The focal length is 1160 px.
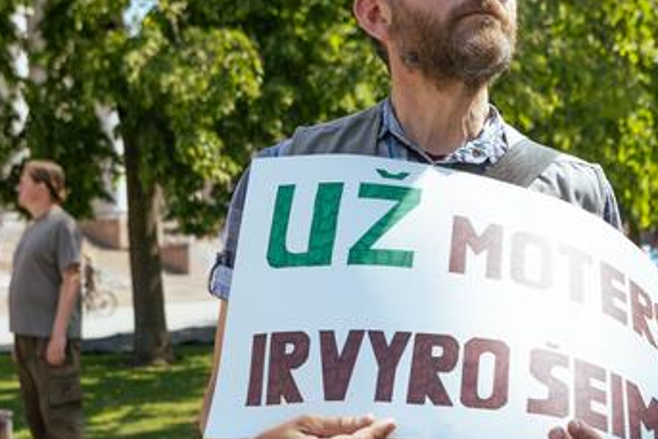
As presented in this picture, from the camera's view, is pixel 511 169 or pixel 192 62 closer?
pixel 511 169

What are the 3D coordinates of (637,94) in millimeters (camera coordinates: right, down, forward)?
(3098, -1257, 11418)

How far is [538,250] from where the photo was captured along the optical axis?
1706 mm

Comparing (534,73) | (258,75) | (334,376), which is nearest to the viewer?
(334,376)

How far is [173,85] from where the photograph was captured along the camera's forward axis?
40.9ft

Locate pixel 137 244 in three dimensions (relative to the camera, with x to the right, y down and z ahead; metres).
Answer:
(-2.57, 0.34, 15.94)

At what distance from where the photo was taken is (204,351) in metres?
17.8

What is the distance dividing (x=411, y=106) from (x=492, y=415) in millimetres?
580

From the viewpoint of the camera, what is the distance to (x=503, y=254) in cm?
168

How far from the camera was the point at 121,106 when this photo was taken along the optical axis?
13.9 meters

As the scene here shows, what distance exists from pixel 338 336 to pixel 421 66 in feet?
1.53

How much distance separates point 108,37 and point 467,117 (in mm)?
11575

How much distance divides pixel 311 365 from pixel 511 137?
1.96 feet

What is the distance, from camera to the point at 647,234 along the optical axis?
74.6 m

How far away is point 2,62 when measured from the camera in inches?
583

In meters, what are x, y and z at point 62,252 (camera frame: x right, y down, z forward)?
(-1.64, 0.21, 7.36)

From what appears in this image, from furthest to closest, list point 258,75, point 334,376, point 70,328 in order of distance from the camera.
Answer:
point 258,75, point 70,328, point 334,376

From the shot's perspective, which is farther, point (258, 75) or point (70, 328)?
point (258, 75)

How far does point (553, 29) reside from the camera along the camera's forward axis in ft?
39.2

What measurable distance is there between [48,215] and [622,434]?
626 centimetres

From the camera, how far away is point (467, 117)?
1891 mm

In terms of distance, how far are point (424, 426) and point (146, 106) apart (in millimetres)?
11601
